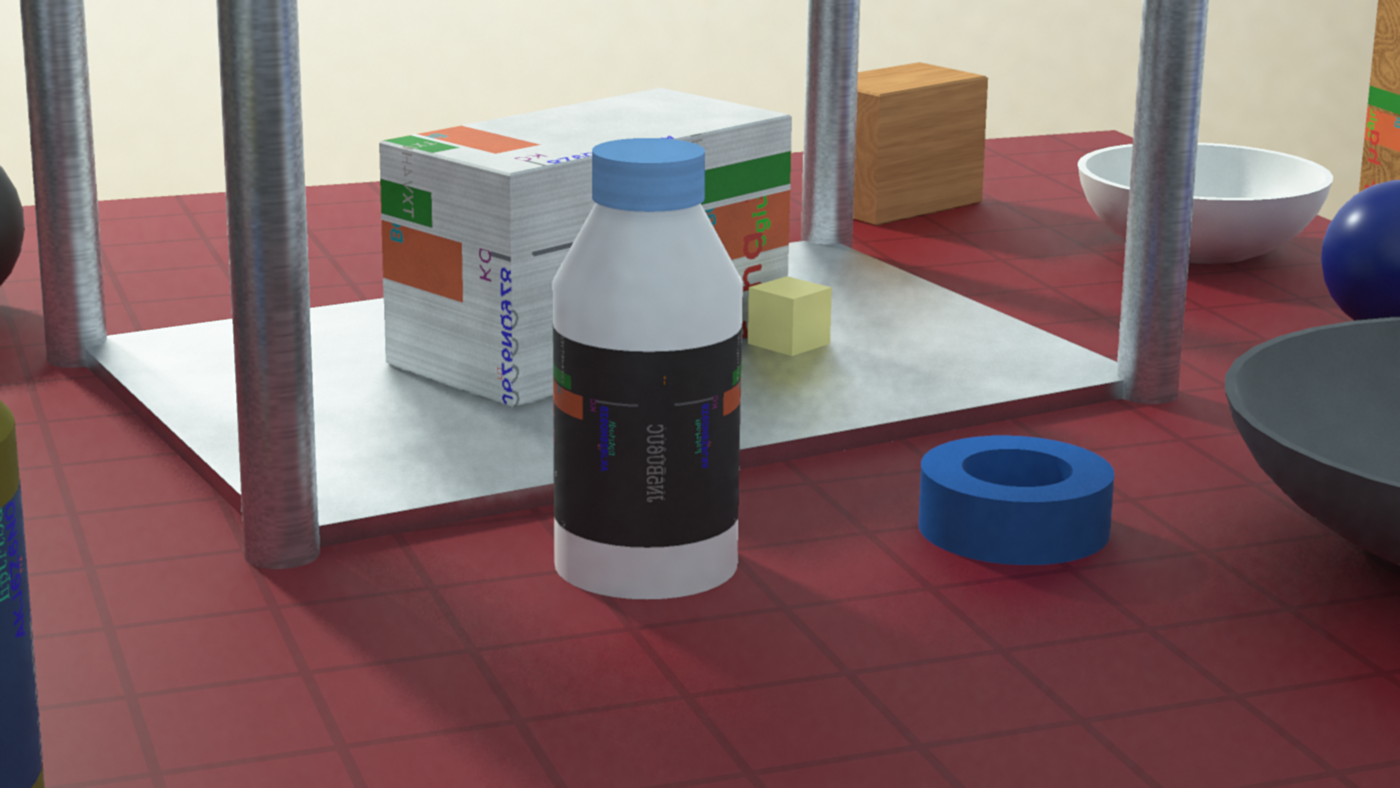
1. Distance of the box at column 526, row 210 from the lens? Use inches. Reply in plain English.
Somewhere near 30.4 inches.
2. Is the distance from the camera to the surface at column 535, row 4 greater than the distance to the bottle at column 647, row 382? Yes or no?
yes
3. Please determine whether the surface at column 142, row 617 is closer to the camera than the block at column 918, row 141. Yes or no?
yes
